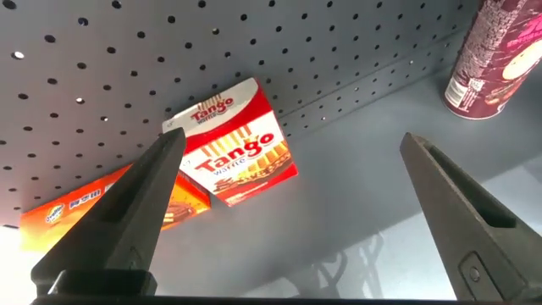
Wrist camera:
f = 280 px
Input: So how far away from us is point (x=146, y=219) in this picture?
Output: Roughly 9.1 cm
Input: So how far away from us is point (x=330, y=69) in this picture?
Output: Roughly 30.1 cm
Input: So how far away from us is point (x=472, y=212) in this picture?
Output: Roughly 8.2 cm
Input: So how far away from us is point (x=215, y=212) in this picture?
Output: Roughly 35.4 cm
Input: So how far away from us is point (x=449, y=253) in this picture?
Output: Roughly 9.4 cm
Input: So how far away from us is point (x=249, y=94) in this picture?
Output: Roughly 25.2 cm
